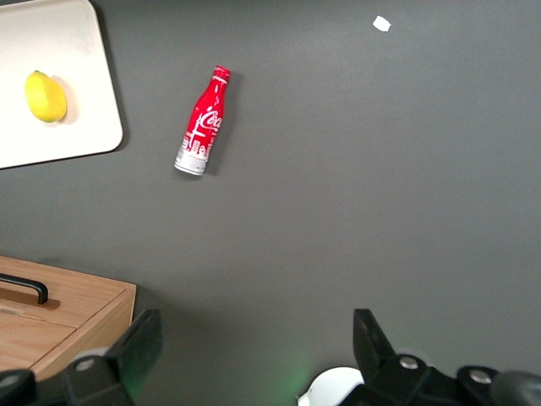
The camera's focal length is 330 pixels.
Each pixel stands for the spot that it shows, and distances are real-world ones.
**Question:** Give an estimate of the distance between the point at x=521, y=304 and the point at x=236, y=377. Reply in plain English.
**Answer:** roughly 23.6 in

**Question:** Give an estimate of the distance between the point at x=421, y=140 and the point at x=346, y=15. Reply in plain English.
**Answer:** roughly 10.2 in

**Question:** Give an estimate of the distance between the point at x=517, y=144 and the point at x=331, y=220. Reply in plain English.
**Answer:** roughly 14.4 in

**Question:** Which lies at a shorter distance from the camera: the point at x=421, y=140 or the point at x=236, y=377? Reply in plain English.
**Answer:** The point at x=421, y=140 is in front.

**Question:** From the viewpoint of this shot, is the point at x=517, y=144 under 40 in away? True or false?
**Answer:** true

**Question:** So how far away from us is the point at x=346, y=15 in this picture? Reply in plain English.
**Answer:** About 22.2 in.

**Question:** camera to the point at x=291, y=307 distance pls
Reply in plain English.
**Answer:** 25.9 in, roughly.

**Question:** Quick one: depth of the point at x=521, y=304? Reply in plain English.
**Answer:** Estimated at 25.4 in.

